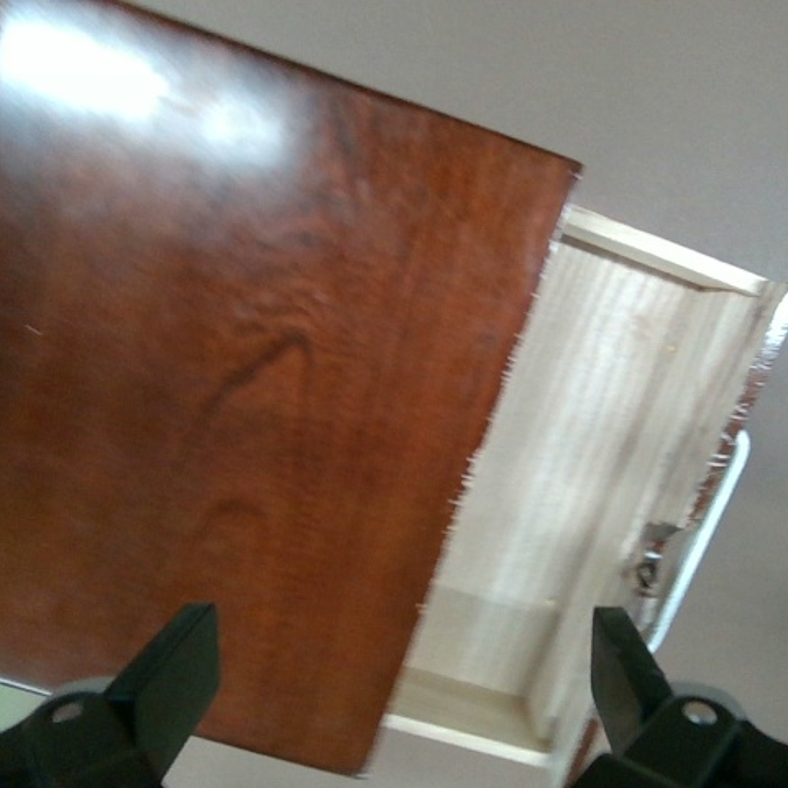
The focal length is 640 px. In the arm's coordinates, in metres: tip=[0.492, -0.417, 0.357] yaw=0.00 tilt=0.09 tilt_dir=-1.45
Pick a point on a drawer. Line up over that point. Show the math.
Drawer: pixel (572, 445)
Spot straight below the gripper: (420, 472)
Gap right in the picture ≈ 0.092 m
Gap up in the picture ≈ -0.010 m (measured in the arm's xy plane; from this camera angle, the point appears above the landing spot)
Picture right, in the arm's axes = (cos(yaw), sin(yaw)) = (cos(0.00), sin(0.00)) = (1.000, 0.000)
Picture up, in the arm's axes = (-sin(yaw), cos(yaw)) = (0.000, 1.000)
Move = gap right × picture right + gap up × picture up = 0.092 × (1.000, 0.000) + (-0.010) × (0.000, 1.000) = (0.092, -0.010) m
New position = tip + move = (0.492, -0.417) + (0.092, -0.010) = (0.584, -0.427) m
Distance to move = √(0.092² + (-0.010)²) = 0.093 m
Already lined up (within 0.02 m)? 0.093 ≥ 0.02, so no
